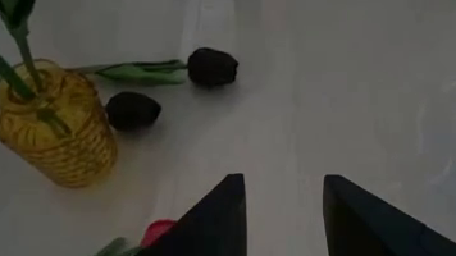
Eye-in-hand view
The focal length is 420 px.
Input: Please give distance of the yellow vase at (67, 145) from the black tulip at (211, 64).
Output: 143mm.
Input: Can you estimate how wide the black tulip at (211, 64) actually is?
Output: 45mm.
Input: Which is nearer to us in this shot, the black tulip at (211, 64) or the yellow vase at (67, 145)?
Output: The yellow vase.
